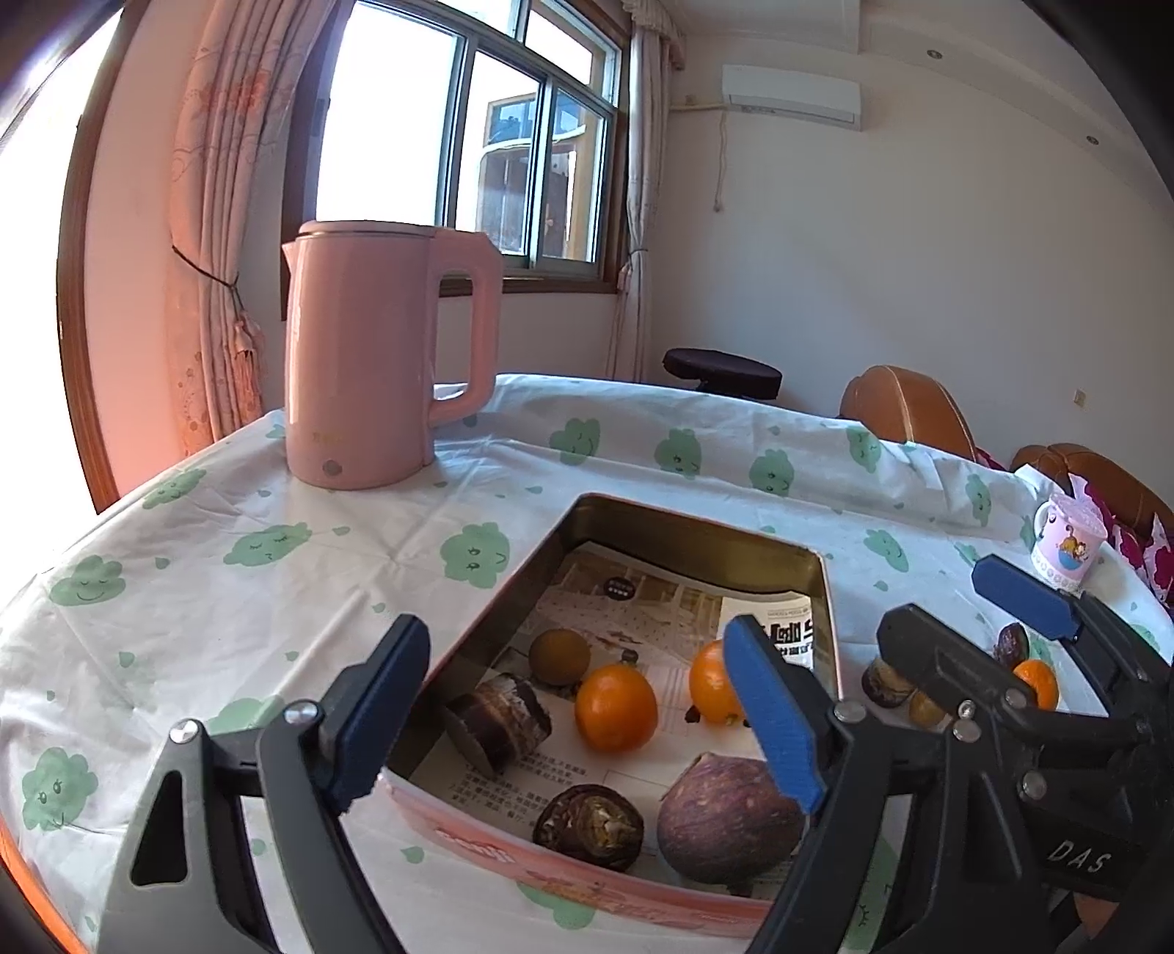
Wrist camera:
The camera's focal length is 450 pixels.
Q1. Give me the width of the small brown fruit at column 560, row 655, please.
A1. 28 mm.

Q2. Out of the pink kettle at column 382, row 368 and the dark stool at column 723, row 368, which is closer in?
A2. The pink kettle.

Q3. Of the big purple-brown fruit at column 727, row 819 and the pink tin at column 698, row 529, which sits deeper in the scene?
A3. The pink tin.

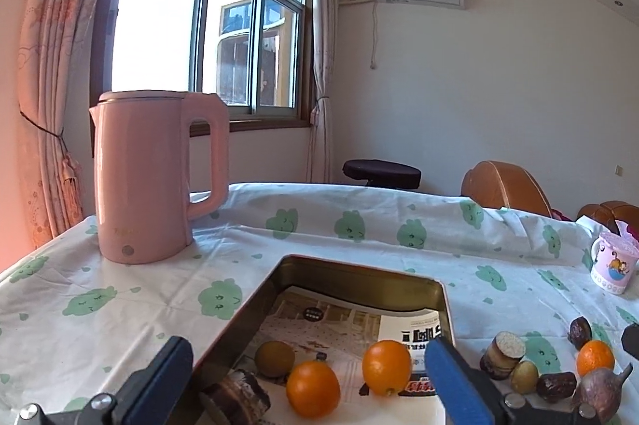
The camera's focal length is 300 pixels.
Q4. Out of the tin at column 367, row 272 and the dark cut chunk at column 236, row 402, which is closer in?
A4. The dark cut chunk.

